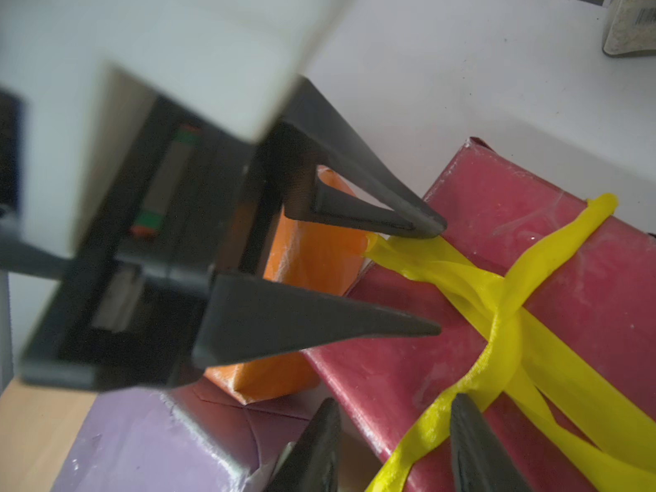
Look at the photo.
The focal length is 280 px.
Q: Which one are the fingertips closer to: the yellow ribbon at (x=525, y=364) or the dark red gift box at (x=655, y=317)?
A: the yellow ribbon
